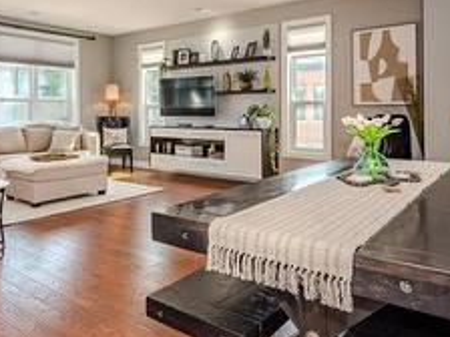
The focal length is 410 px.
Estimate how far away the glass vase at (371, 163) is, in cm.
185.8
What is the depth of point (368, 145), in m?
1.850
